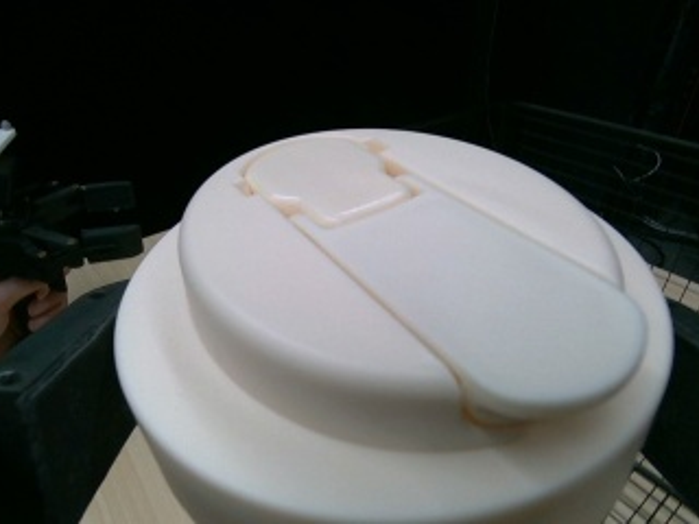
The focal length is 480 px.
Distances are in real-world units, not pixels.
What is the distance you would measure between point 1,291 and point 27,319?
0.041 metres

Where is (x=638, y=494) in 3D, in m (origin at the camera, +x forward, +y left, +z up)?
(0.292, -0.173, -0.139)

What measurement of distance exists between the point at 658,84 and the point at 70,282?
2.009m

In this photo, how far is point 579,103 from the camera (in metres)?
1.538

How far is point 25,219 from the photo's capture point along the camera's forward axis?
33.6cm

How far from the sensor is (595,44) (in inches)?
56.48

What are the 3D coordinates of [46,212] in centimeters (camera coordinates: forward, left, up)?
(36.6, 24.3, 3.9)

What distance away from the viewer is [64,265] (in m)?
0.321

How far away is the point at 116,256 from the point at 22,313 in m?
0.104

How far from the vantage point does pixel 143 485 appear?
29.2cm

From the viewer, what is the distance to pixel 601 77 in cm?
146.5

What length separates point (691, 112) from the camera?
1.748 metres

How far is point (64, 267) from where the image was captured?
323 millimetres

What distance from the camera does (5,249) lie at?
12.22 inches

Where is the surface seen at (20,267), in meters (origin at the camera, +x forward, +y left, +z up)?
(0.315, 0.228, -0.004)
